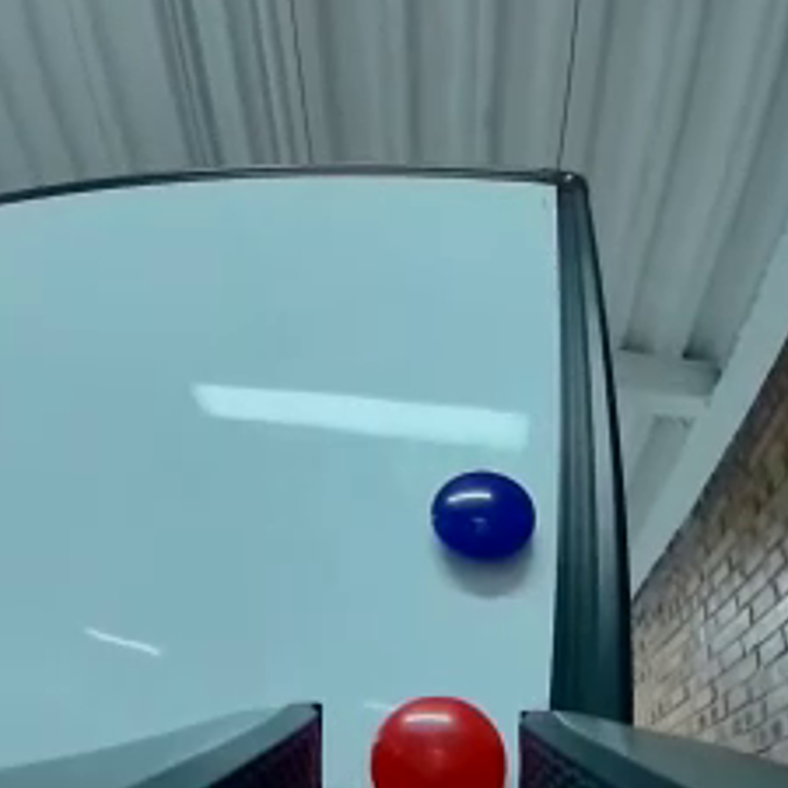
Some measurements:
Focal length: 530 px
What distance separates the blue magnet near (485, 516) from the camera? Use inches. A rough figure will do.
6 inches
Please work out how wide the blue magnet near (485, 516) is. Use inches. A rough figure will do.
1 inch
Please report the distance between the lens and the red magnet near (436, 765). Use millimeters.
98 millimeters
